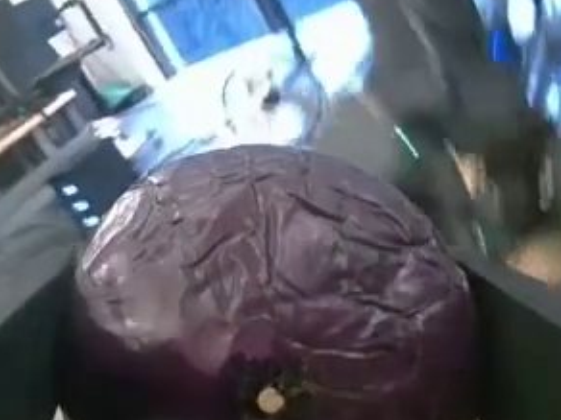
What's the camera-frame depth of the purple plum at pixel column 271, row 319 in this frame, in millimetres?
79 millimetres from the camera.
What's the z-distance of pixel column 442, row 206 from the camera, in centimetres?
Around 37.4 centimetres.
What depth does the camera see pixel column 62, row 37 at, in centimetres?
I'd say 393.3 centimetres.
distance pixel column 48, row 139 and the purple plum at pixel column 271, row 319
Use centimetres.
408.3 centimetres
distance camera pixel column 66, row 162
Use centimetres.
Close to 382.6 centimetres.
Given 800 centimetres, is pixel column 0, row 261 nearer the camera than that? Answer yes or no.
Yes
